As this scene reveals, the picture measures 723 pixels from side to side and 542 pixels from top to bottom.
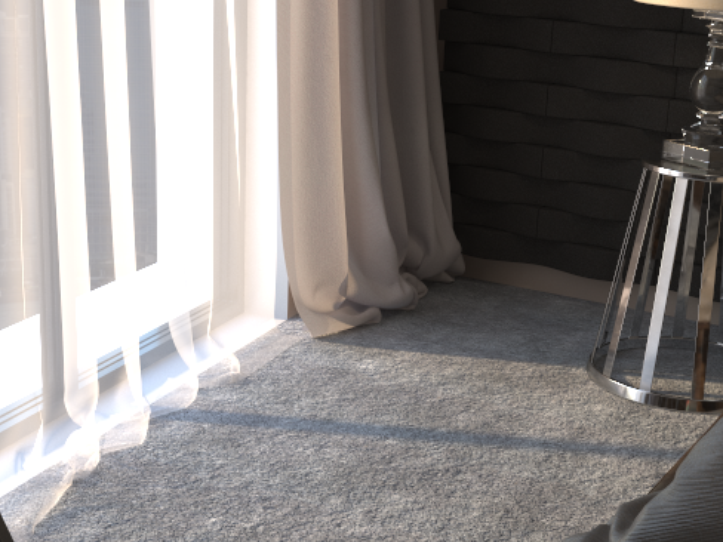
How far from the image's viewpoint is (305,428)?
3.11m

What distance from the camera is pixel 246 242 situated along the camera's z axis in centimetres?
355

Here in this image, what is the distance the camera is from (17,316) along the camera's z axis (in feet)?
8.43

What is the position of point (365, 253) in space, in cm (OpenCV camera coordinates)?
(1, -5, 388)

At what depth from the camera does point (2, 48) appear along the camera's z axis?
242 centimetres

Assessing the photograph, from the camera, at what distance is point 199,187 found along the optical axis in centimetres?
318

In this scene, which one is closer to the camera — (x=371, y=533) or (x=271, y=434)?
(x=371, y=533)

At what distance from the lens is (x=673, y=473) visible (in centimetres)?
227

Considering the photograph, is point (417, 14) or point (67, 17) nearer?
point (67, 17)

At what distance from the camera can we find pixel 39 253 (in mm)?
2645

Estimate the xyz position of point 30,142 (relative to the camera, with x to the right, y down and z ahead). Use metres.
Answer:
(-0.63, -0.24, 2.57)

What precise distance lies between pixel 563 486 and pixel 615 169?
1.51 meters

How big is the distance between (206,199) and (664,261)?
1.16 metres

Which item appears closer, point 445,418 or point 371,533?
point 371,533

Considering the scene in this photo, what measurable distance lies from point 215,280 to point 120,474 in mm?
729

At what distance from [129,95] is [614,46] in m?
1.70

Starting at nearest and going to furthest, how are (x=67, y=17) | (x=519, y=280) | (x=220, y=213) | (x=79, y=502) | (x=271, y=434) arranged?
(x=67, y=17)
(x=79, y=502)
(x=271, y=434)
(x=220, y=213)
(x=519, y=280)

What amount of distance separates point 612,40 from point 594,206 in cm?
52

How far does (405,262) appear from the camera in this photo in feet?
13.7

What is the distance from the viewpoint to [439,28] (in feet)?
13.9

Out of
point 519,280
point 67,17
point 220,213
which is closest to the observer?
point 67,17

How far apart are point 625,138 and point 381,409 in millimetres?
1315

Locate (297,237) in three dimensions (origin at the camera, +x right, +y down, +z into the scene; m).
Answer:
(-0.18, -0.09, 3.72)
